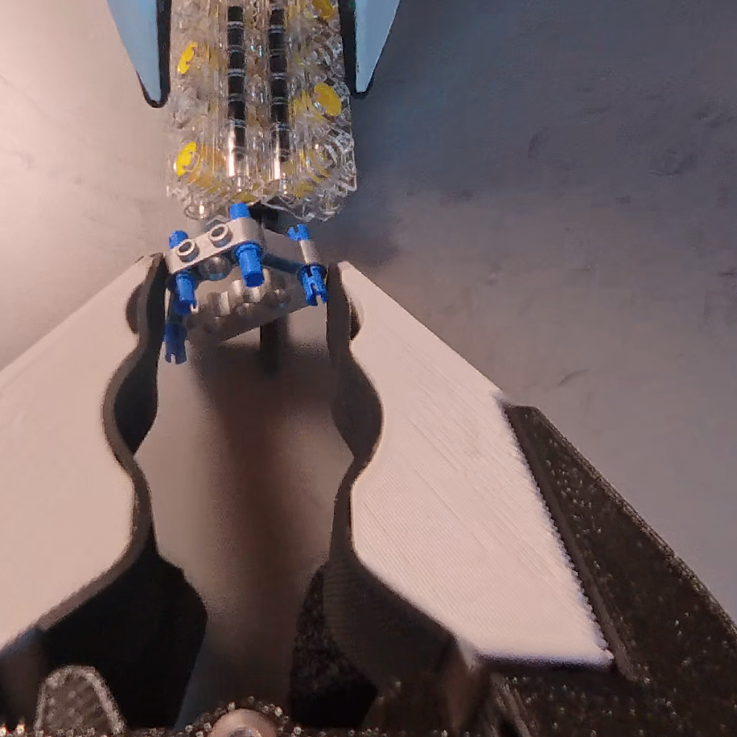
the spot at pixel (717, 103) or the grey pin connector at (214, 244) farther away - the spot at pixel (717, 103)
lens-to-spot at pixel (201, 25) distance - 166 mm
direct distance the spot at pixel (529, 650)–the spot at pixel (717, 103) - 195 mm
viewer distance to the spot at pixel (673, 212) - 194 mm
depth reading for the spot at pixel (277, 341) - 165 mm
